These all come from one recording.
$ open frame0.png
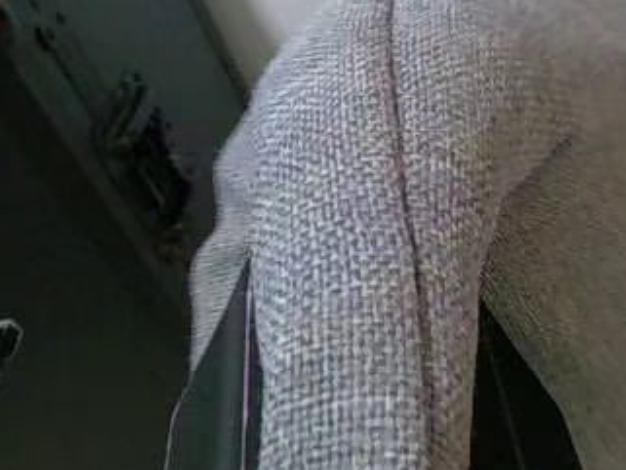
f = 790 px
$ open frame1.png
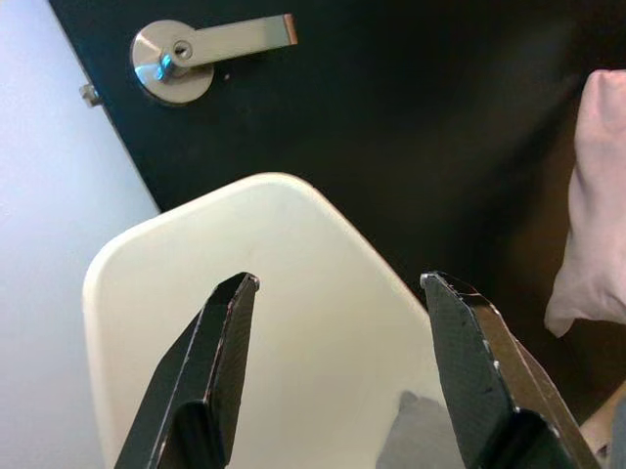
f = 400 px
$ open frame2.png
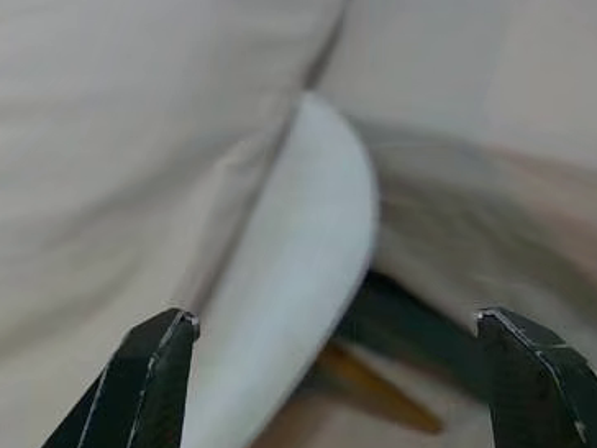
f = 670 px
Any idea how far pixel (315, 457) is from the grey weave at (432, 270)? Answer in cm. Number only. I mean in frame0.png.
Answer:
1.9
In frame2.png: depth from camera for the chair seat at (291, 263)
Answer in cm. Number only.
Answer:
42.2
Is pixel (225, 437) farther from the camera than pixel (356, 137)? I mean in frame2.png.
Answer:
no
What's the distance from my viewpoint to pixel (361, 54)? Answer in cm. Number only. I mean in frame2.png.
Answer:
52.2
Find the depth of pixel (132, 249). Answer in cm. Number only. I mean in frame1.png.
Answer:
30.0
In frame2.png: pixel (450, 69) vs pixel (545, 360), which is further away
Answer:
pixel (450, 69)
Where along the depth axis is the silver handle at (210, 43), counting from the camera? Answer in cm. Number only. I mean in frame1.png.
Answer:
29.4
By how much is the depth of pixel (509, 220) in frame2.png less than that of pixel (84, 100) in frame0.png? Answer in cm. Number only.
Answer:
6.9
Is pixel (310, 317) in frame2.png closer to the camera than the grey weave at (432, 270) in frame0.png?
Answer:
no
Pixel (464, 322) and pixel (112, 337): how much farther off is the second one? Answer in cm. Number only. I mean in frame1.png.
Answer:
20.0
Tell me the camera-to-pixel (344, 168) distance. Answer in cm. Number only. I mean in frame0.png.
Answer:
7.4
